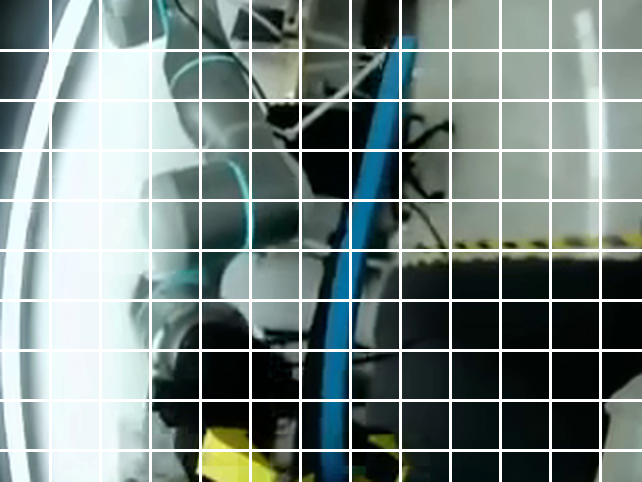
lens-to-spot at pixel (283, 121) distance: 1836 mm
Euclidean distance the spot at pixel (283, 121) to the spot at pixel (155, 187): 1530 mm
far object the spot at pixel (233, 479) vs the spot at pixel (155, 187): the spot at pixel (155, 187)
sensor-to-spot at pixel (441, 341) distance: 621 mm
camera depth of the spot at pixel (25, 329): 2622 mm
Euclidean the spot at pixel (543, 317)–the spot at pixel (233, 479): 394 mm
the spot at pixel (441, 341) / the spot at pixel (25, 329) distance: 3206 mm
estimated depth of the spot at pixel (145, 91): 2925 mm
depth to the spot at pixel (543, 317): 424 mm
